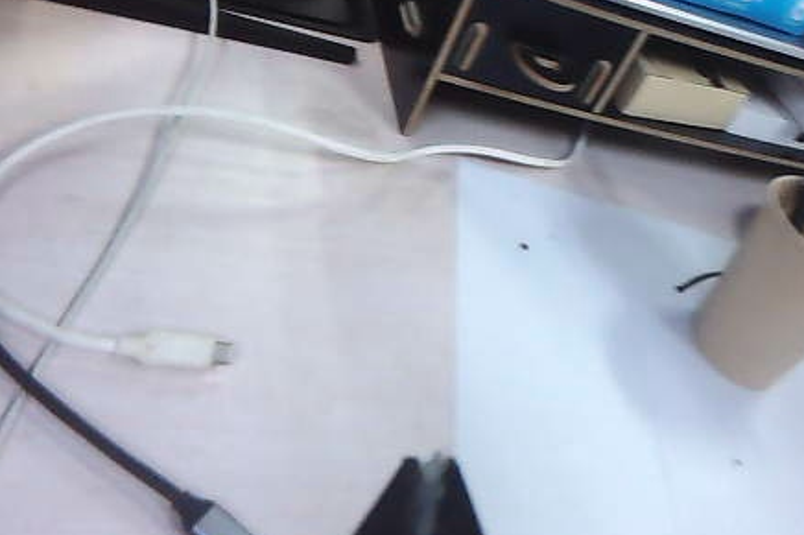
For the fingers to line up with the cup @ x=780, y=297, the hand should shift 13 centimeters to the right.
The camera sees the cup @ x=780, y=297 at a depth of 40 centimeters.
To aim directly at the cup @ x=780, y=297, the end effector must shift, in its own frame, down.
